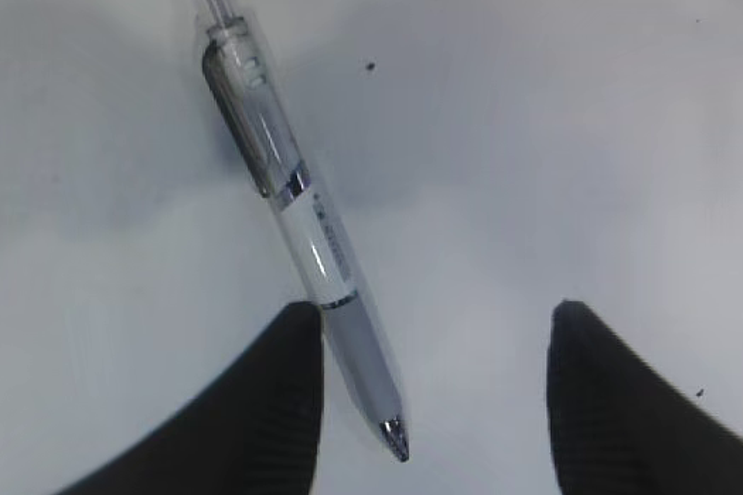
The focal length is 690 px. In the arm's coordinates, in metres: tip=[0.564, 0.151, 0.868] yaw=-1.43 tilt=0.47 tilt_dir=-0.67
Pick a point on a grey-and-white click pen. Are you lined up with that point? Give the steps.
Grey-and-white click pen: pixel (303, 228)
Going straight down, the gripper lands at: (335, 266)
Offset right in the picture ≈ -0.008 m
Offset up in the picture ≈ 0.011 m
Picture right, in the arm's axes = (cos(yaw), sin(yaw)) = (cos(-1.43), sin(-1.43)) = (0.140, -0.990)
Picture up, in the arm's axes = (-sin(yaw), cos(yaw)) = (0.990, 0.140)
Move = offset right * picture right + offset up * picture up = -0.008 * (0.140, -0.990) + 0.011 * (0.990, 0.140) = (0.010, 0.009) m
New position = tip + move = (0.564, 0.151) + (0.010, 0.009) = (0.574, 0.160) m
Distance to move = sqrt(0.010^2 + 0.009^2) = 0.013 m
Lined up (within 0.02 m)? 0.013 < 0.02, so yes
